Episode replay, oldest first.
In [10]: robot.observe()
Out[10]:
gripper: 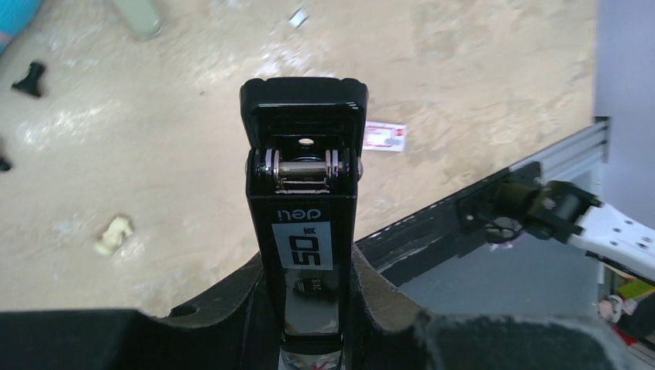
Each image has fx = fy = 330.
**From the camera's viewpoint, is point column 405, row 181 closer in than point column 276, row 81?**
no

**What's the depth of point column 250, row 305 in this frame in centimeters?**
around 7.5 cm

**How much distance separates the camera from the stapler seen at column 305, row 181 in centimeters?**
around 8.6 cm

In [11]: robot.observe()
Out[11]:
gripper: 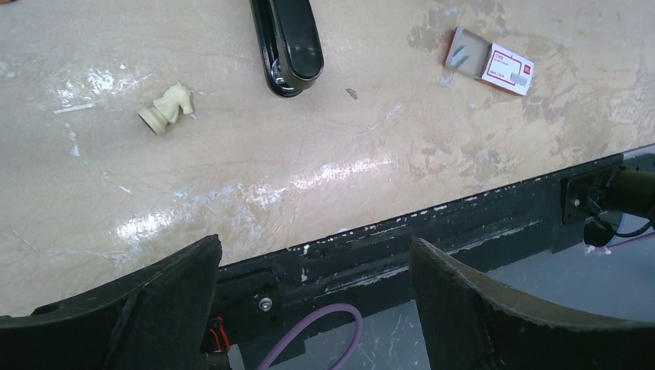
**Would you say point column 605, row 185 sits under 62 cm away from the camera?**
yes

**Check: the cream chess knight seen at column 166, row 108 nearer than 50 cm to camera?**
yes

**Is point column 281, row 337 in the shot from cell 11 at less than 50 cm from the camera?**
yes

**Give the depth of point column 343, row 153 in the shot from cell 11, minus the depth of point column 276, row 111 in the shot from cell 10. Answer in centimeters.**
25.7 cm

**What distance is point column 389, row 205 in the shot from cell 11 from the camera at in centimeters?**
around 37.1 cm

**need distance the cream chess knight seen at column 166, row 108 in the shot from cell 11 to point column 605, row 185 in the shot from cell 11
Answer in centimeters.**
around 56.5 cm

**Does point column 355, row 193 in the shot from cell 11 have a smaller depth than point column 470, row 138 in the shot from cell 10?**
yes

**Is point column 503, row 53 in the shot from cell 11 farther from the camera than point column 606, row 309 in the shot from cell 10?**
no

